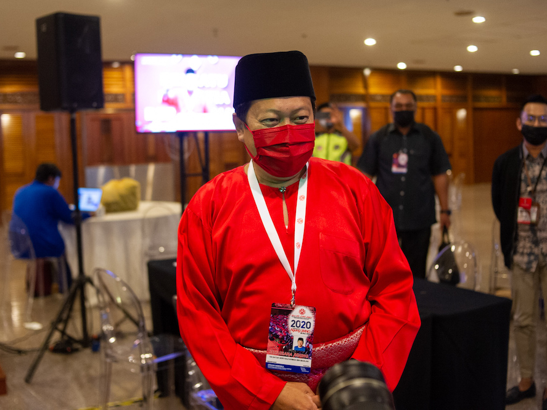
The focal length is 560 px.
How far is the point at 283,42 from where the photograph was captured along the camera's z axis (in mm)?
9608

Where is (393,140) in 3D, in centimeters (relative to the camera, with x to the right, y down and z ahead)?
(83, -45, 380)

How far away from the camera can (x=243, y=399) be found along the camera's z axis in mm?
1288

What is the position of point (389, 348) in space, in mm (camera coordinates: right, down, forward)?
(278, 344, 1326)

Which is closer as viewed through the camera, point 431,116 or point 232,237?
point 232,237

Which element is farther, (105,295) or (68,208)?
(68,208)

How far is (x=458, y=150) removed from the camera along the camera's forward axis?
50.1 ft

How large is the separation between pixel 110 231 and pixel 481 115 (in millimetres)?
13358

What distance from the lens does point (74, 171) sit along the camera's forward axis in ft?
13.3

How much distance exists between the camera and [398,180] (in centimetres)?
374

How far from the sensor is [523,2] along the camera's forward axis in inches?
275

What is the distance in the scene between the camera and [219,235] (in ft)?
4.47

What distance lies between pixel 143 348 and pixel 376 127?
12.0 m

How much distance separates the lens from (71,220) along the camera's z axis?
16.5 feet

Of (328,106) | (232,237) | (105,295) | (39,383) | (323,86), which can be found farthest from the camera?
(323,86)

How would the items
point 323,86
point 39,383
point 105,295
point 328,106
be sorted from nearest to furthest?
point 105,295
point 39,383
point 328,106
point 323,86

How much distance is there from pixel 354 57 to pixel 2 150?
23.8ft

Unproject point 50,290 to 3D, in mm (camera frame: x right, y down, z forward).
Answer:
(-2326, 890, 5861)

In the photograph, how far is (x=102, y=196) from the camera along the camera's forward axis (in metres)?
5.46

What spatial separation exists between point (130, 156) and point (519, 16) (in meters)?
7.67

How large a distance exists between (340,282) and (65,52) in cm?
328

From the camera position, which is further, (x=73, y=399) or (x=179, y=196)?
(x=179, y=196)

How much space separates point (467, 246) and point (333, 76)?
10.7 metres
